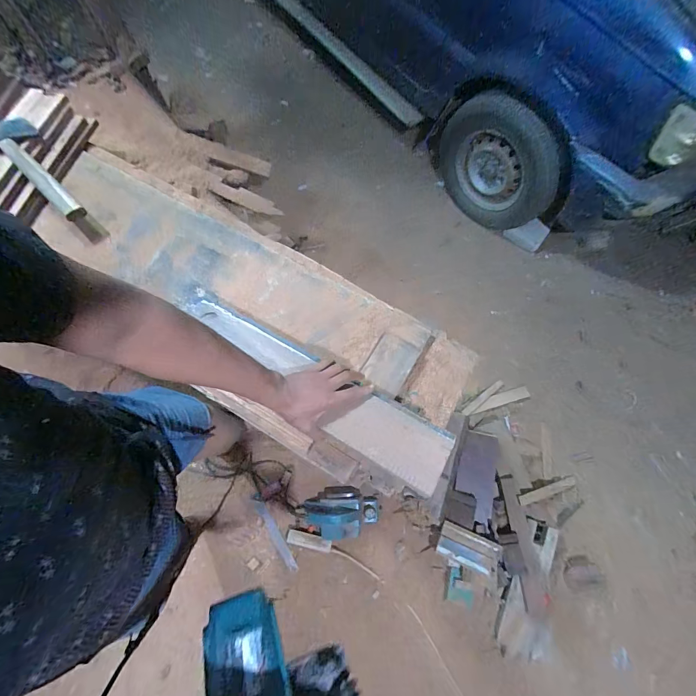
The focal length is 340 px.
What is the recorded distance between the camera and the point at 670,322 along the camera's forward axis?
5.616ft

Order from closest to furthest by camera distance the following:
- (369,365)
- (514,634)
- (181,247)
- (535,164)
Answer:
(369,365), (181,247), (514,634), (535,164)

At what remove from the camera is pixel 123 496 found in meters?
0.391

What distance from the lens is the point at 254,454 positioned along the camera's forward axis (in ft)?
4.243

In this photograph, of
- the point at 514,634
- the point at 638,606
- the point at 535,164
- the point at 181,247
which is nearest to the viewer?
the point at 181,247

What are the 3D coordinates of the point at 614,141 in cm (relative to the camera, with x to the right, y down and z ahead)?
(92.2, -71.5, 116.6)

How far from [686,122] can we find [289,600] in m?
2.018

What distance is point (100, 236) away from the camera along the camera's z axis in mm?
890

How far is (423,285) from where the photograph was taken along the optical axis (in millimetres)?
1899

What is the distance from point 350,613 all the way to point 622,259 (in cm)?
207.0

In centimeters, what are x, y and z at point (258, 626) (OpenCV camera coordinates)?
(-11.3, 35.0, 43.5)

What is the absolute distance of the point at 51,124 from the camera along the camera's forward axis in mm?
956

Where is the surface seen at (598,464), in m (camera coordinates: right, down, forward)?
(1.279, 0.591, 1.741)

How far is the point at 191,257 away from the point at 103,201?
0.328 meters

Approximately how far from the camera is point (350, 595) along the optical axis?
124.5 cm

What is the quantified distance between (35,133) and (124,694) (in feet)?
5.394

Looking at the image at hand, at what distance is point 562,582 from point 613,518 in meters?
0.652

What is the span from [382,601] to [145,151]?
69.51 inches

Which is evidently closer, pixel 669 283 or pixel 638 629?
pixel 638 629

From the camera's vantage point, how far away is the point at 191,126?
66.01 inches

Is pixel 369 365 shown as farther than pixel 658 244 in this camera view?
No

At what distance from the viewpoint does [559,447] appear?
180.6 cm

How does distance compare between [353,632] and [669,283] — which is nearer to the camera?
[353,632]
